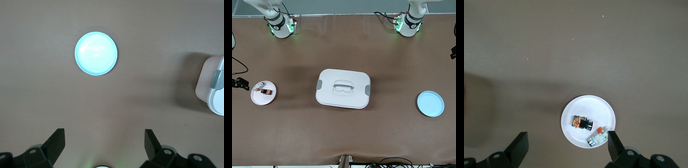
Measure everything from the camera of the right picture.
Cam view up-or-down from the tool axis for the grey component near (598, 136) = down
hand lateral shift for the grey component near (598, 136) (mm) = right: 86
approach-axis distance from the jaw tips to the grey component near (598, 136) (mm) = 265
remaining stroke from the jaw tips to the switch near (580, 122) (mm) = 273
